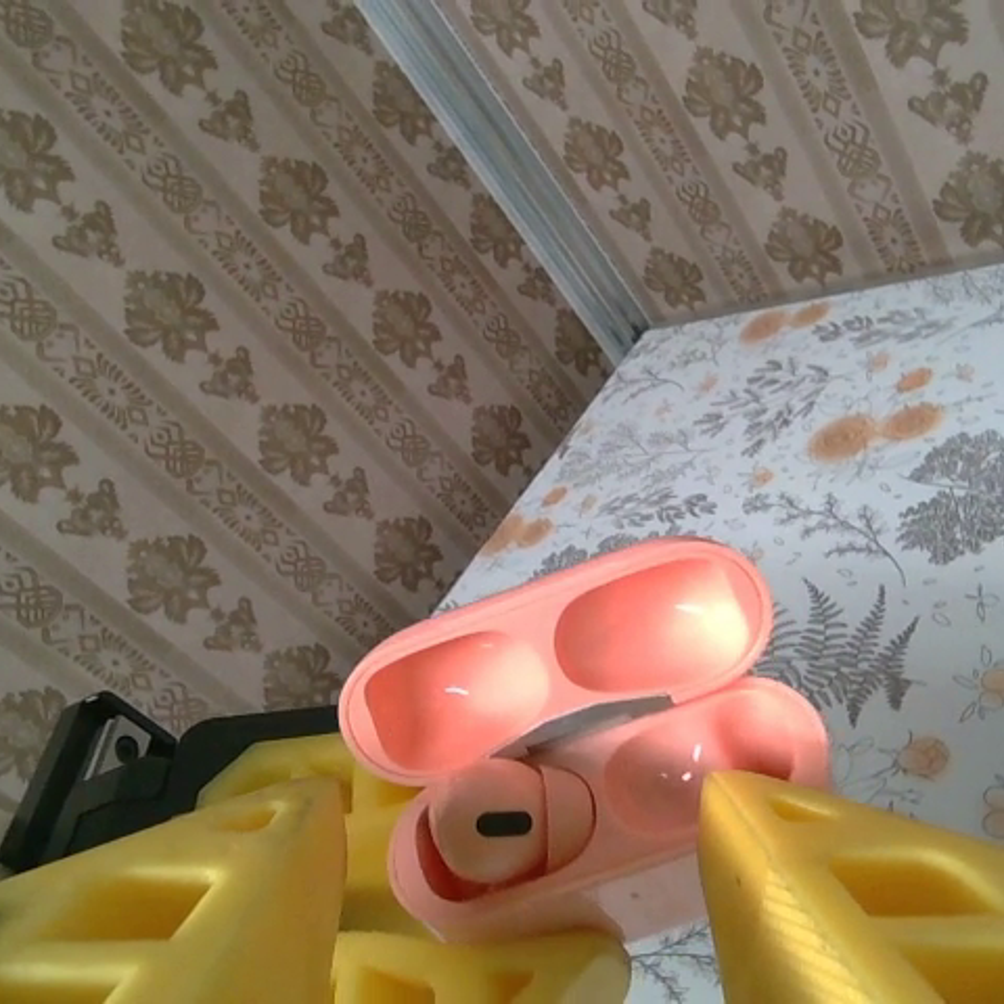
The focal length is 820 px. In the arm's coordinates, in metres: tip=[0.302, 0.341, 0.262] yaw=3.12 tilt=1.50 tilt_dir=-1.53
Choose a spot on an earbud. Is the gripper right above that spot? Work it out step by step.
Earbud: pixel (509, 820)
Spot straight below the gripper: (599, 880)
Error right in the image: about -0.008 m
Error up in the image: about 0.009 m
Image right, in the arm's axes = (cos(yaw), sin(yaw)) = (cos(3.12), sin(3.12)) = (-1.000, 0.022)
Image up, in the arm's axes = (-sin(yaw), cos(yaw)) = (-0.022, -1.000)
Move = error right * image right + error up * image up = -0.008 * (-1.000, 0.022) + 0.009 * (-0.022, -1.000) = (0.008, -0.009) m
Target = tip + move = (0.302, 0.341) + (0.008, -0.009) = (0.310, 0.332) m
Distance to move = sqrt(0.008^2 + (-0.009)^2) = 0.012 m
Lined up (within 0.02 m)? 0.012 < 0.02, so yes
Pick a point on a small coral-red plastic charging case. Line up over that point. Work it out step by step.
Small coral-red plastic charging case: pixel (662, 618)
Spot straight below the gripper: (599, 880)
Error right in the image: about 0.020 m
Error up in the image: about 0.023 m
Image right, in the arm's axes = (cos(yaw), sin(yaw)) = (cos(3.12), sin(3.12)) = (-1.000, 0.022)
Image up, in the arm's axes = (-sin(yaw), cos(yaw)) = (-0.022, -1.000)
Move = error right * image right + error up * image up = 0.020 * (-1.000, 0.022) + 0.023 * (-0.022, -1.000) = (-0.021, -0.023) m
Target = tip + move = (0.302, 0.341) + (-0.021, -0.023) = (0.281, 0.318) m
Distance to move = sqrt((-0.021)^2 + (-0.023)^2) = 0.031 m
Already lined up (within 0.02 m)? 0.031 >= 0.02, so no
